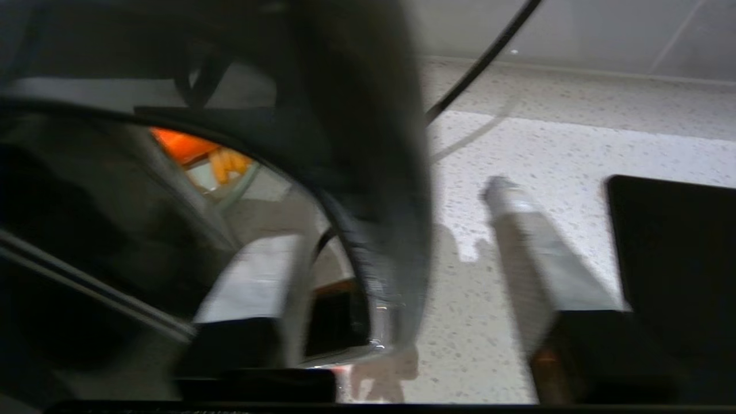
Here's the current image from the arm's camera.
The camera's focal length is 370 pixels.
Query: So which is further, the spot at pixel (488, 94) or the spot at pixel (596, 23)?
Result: spot at pixel (488, 94)
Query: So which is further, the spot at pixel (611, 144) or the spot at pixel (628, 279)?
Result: spot at pixel (611, 144)
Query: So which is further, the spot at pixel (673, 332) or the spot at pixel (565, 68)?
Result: spot at pixel (565, 68)
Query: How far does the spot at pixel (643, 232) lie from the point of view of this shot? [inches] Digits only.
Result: 10.5
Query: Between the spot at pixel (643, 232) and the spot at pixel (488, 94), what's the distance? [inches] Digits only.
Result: 6.5
